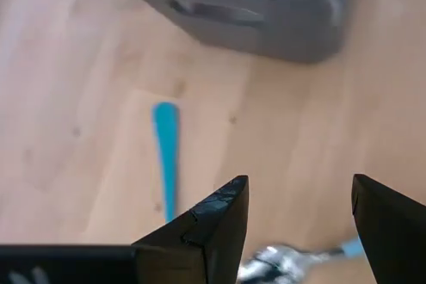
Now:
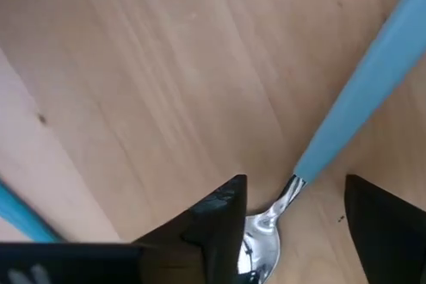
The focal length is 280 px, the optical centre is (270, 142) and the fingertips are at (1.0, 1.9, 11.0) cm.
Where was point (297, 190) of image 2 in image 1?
[335, 257]
